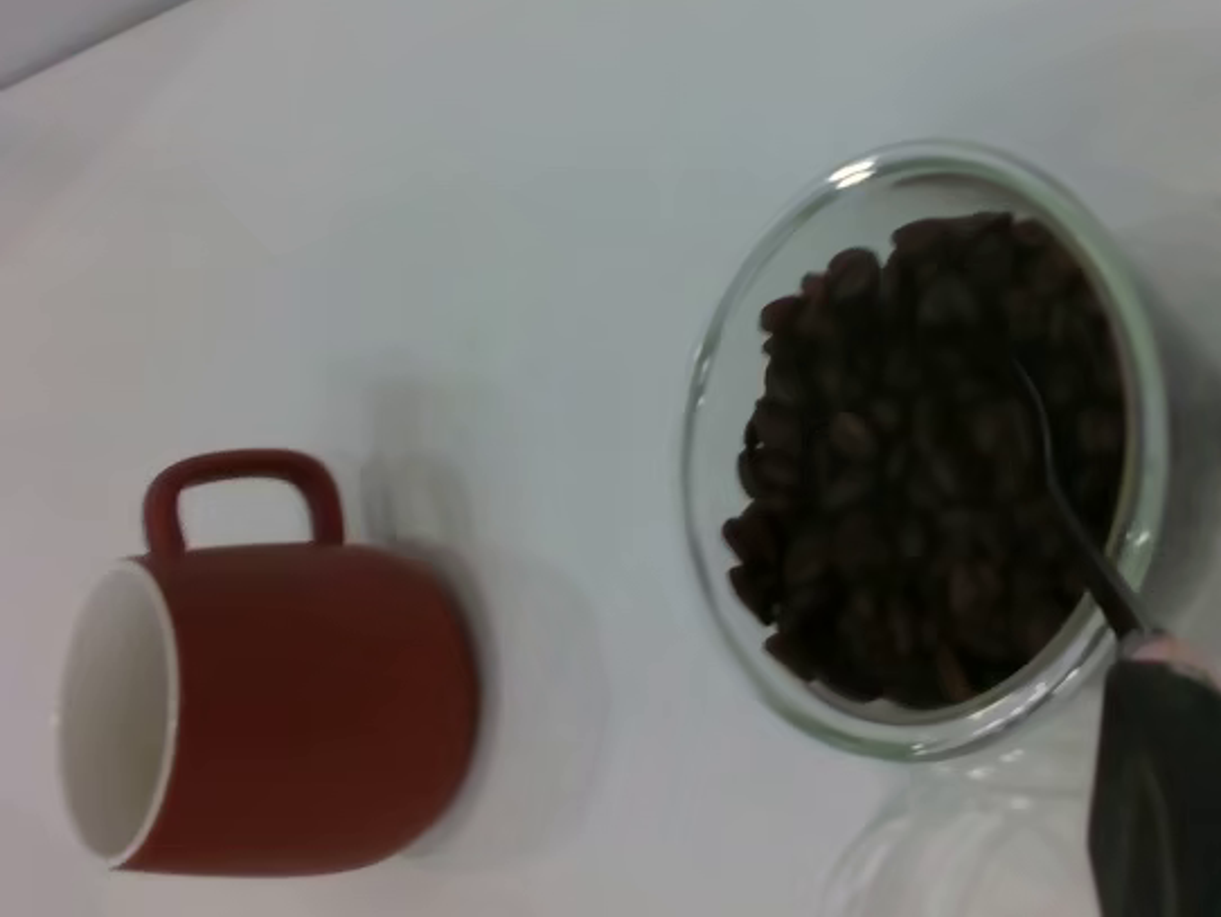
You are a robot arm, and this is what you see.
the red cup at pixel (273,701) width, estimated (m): 0.110
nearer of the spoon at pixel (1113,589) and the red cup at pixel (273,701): spoon
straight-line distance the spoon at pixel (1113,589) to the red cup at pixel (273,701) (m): 0.237
